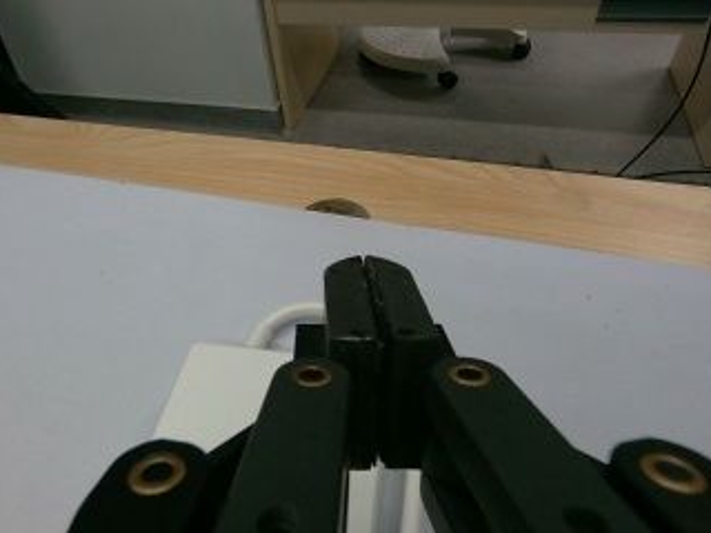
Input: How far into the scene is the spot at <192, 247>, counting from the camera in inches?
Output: Approx. 11 inches
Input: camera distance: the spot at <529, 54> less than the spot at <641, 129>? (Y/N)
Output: N
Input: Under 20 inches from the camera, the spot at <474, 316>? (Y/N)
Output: Y
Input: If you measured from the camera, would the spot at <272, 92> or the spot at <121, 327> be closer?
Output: The spot at <121, 327>
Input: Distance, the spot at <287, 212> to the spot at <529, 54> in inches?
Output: Approx. 74 inches
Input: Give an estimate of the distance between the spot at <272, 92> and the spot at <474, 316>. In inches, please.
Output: Approx. 53 inches
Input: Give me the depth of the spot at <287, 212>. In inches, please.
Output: Approx. 12 inches
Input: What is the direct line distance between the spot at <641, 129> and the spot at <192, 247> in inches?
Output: Approx. 62 inches
